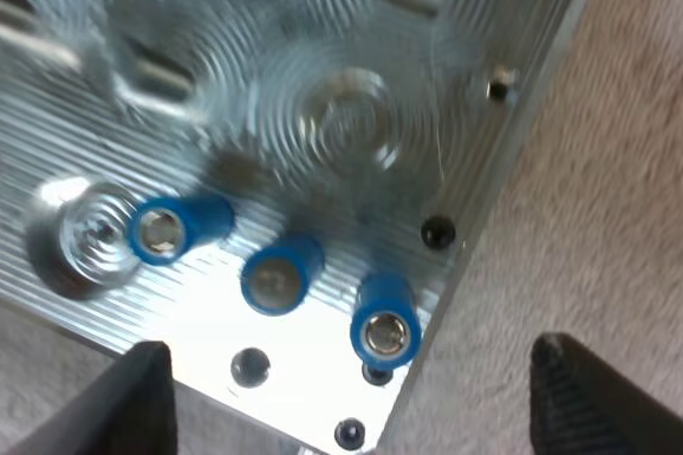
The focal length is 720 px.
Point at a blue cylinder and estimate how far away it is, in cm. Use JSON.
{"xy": [279, 272], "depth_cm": 18.4}
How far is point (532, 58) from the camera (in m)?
0.22
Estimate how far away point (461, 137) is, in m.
0.22
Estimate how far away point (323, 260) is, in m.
0.23
